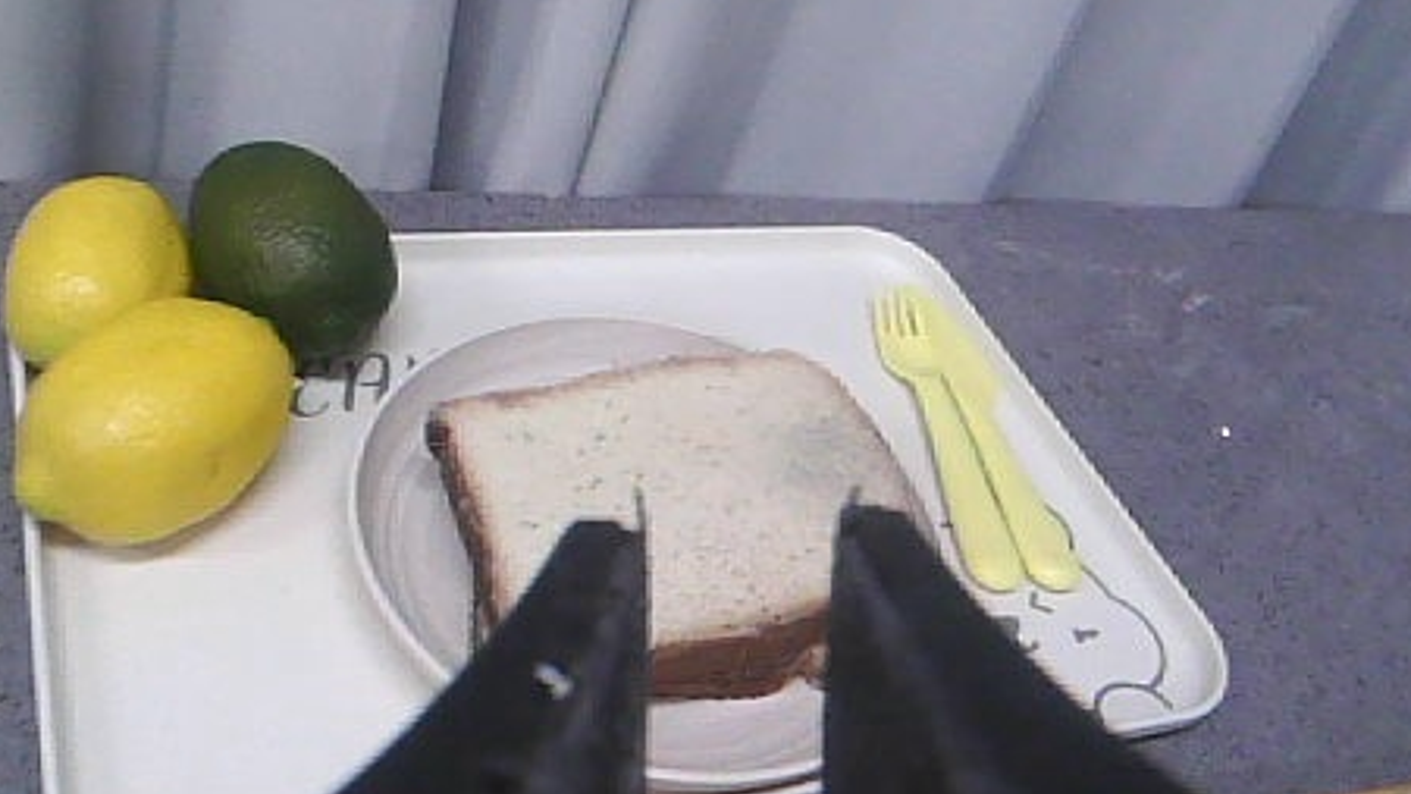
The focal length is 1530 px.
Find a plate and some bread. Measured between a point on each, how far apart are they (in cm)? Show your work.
Plate: pixel (707, 745), depth ≈ 45.7 cm
Bread: pixel (741, 450), depth ≈ 48.5 cm
Difference in the image plane ≈ 8.4 cm
Depth difference = 48.5 − 45.7 = 2.8 cm
Straight-line distance = √(difference in the image plane² + depth difference²) = √(8.4² + 2.8²) = 8.9 cm
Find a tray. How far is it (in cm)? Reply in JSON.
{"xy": [224, 670], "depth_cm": 43.5}
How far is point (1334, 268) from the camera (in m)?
0.809
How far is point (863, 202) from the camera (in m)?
0.748
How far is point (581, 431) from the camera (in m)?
0.478
